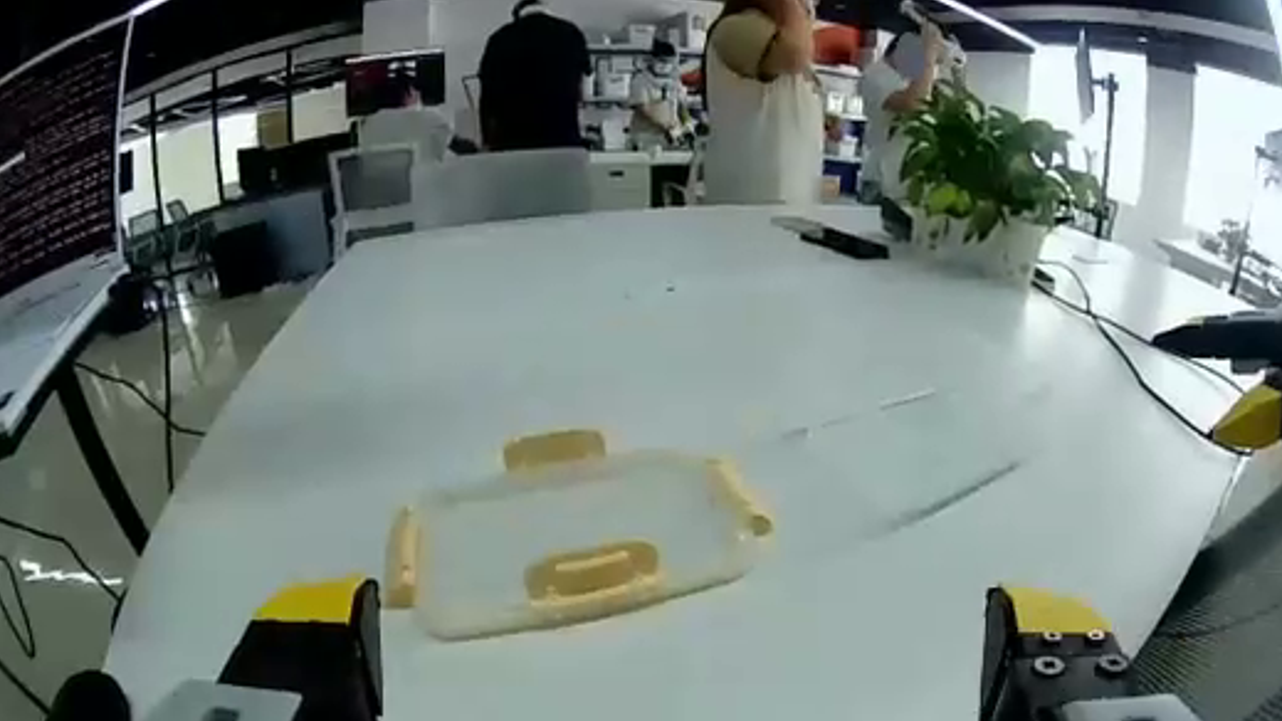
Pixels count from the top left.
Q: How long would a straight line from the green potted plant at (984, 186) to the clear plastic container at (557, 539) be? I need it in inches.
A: 31.6 inches
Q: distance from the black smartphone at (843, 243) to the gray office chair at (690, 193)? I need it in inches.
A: 94.7 inches
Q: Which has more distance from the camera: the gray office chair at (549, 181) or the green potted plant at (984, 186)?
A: the gray office chair
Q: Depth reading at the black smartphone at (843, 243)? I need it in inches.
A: 34.1 inches
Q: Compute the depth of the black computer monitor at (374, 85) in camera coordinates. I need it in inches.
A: 99.9 inches
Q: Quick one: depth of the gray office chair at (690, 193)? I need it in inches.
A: 123.2 inches
